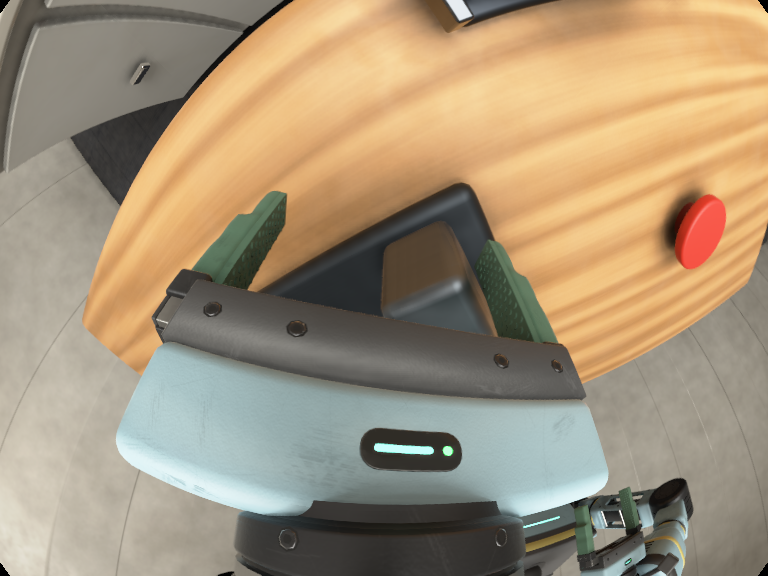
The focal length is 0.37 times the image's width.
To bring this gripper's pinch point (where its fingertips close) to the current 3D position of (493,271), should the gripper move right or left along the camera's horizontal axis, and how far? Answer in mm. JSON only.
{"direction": "right", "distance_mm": 54}

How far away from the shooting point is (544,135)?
15.6cm

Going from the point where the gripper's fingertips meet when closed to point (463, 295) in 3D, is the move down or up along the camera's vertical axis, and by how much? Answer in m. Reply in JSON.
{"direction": "down", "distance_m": 0.035}

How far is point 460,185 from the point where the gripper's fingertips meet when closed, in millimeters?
65

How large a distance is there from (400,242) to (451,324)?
0.213 ft

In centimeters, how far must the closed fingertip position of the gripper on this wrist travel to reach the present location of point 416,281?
3.2

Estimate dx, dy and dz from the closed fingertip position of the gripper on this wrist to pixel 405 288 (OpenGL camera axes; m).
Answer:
(0.009, -0.031, 0.003)

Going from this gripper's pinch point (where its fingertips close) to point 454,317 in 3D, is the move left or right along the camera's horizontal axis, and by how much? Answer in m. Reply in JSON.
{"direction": "right", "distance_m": 0.035}

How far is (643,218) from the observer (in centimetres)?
18.6

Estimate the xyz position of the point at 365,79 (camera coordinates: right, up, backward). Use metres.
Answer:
(-0.011, 0.128, -0.142)

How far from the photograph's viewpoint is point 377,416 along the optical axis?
0.048 metres

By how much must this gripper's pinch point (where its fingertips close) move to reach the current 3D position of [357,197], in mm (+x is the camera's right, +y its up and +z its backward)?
(-21, 34, -47)

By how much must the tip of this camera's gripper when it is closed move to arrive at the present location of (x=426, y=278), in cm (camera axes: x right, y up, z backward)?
(2.0, -2.6, 0.6)

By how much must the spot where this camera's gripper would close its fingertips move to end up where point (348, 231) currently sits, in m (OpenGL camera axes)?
(-0.029, 0.012, -0.065)

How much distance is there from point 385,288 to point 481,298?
0.062 m

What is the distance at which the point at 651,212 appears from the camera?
0.180 meters

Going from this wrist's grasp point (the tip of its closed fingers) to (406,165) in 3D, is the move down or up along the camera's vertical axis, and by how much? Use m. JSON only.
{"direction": "up", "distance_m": 0.052}

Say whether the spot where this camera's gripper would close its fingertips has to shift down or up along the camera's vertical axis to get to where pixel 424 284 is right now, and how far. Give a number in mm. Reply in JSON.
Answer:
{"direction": "down", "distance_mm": 29}

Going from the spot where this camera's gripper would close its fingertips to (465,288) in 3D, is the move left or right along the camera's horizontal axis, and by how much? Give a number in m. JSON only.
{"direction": "right", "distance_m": 0.038}

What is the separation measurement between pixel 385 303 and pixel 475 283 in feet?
0.205
